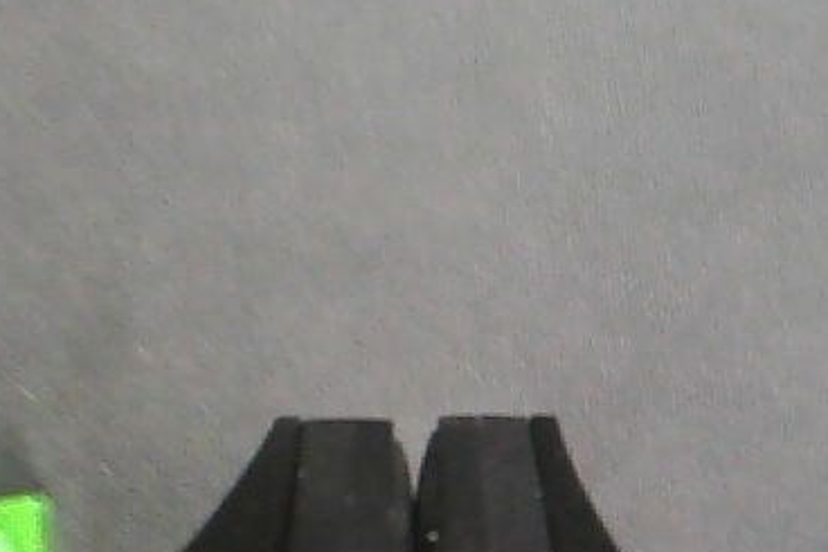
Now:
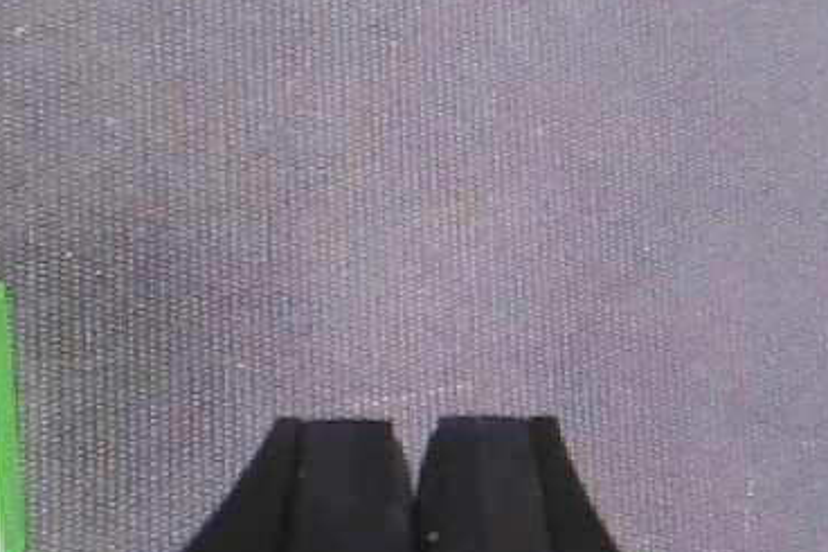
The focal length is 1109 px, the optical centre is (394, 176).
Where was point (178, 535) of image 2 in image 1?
out of view
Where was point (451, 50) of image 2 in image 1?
[426, 279]
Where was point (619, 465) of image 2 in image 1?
out of view
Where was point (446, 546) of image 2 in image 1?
on the gripper
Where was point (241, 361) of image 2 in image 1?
out of view
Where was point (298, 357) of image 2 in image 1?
out of view
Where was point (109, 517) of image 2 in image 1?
out of view
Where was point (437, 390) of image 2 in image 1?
out of view
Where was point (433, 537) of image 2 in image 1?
on the gripper
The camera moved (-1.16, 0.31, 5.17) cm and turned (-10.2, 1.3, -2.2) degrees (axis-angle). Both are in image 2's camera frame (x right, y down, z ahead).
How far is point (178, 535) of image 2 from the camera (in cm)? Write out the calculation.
Same point in image 1: out of view, so can't triangulate
Estimated depth ≈ 24.5 cm
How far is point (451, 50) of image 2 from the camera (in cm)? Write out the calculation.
Same point in image 1: (426, 279)
Lens distortion: small
Without the rotation = (426, 279) rotated by (10.2, -1.3, 2.2) degrees = (401, 82)
Shift in x = 401 − 451 = -50 px
Pixels from centre = 401 − 394 = 7 px
Depth = (focal length × move right − pixels from centre × move ahead) ÷ shift = (1109 × (-1.16) − 7 × 5.17) ÷ (-50) = (-1286.44 − 36.19) ÷ (-50) = -1322.63 ÷ (-50) = 26.5 cm
